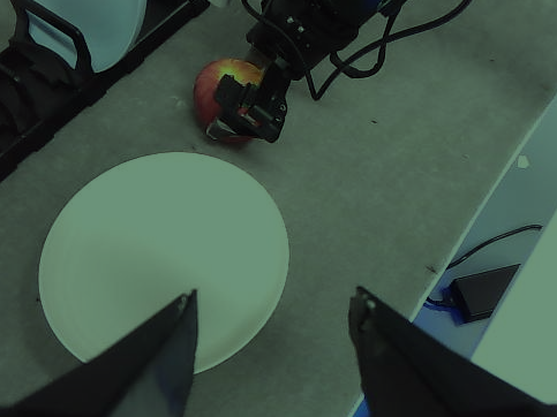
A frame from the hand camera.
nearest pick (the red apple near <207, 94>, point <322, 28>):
point <322, 28>
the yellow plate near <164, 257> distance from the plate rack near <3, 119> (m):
0.21
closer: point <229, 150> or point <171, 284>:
point <171, 284>
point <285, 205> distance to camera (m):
0.48
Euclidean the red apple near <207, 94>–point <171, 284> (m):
0.17
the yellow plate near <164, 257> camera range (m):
0.45
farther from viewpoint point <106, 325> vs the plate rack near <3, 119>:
plate rack near <3, 119>
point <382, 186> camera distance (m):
0.49
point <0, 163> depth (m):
0.48
